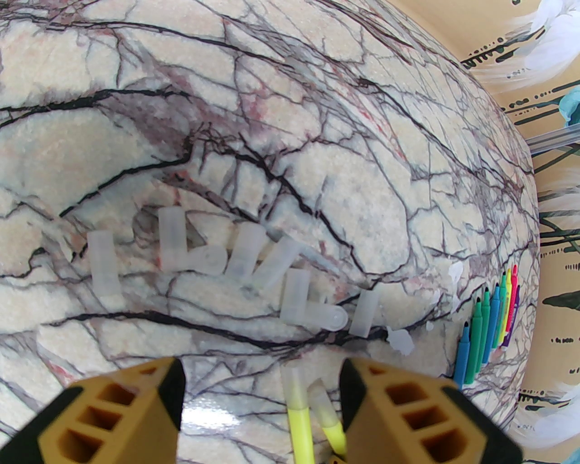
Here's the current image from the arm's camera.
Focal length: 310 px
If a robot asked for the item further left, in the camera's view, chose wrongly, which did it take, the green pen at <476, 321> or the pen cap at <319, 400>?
The green pen.
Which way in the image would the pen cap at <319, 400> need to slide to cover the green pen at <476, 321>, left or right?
Right.
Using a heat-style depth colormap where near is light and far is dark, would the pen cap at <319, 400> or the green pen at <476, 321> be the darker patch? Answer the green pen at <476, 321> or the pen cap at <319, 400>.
The green pen.
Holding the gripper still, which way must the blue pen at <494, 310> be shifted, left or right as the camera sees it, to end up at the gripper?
Left.
